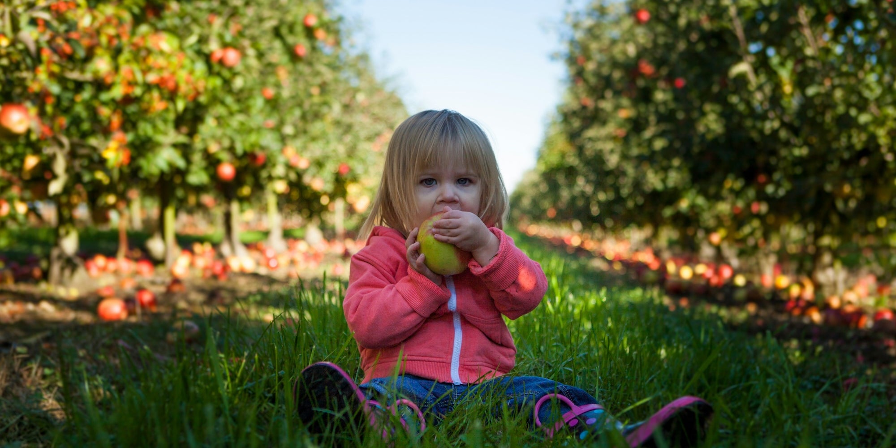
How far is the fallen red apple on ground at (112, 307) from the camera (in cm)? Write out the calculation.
Edges: (97, 310), (127, 310)
Physical size ≈ 20.9 cm
Apparent size = 127 − 97 = 30 px
Focal length ≈ 670 px
Depth = focal length × physical size ÷ apparent size = 670 × 20.9 ÷ 30 = 466.8 cm
